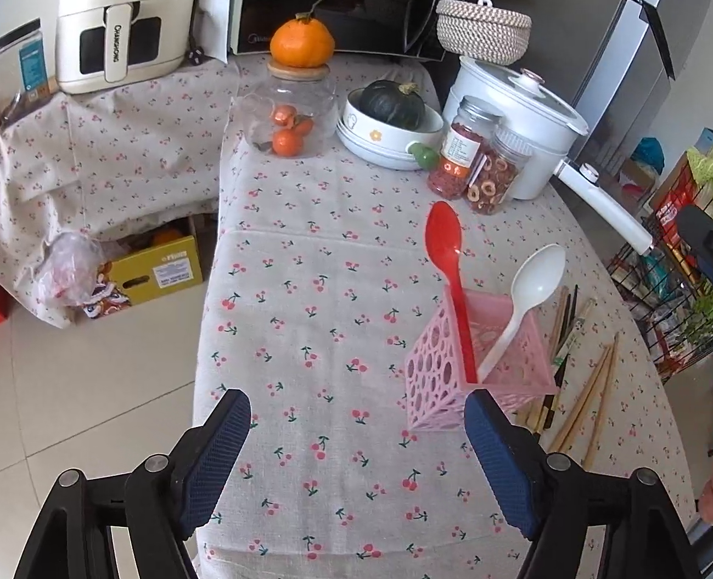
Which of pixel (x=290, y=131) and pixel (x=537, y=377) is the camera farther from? Pixel (x=290, y=131) is the more distant one.
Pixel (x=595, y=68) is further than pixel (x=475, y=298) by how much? By about 241 mm.
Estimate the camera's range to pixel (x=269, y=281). 311 mm from the camera.
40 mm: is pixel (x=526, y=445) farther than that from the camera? Yes.
